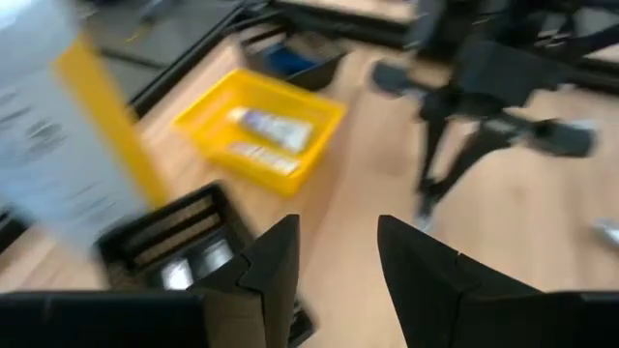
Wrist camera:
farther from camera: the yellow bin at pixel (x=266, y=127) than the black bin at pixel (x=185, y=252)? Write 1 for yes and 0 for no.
1

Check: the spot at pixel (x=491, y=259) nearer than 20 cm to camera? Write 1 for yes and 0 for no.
0

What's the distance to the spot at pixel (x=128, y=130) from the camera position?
Maybe 24.2 cm.

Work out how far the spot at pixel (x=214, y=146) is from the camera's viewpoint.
Its depth is about 31.7 cm.

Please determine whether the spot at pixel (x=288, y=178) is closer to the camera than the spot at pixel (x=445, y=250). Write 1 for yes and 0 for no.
0

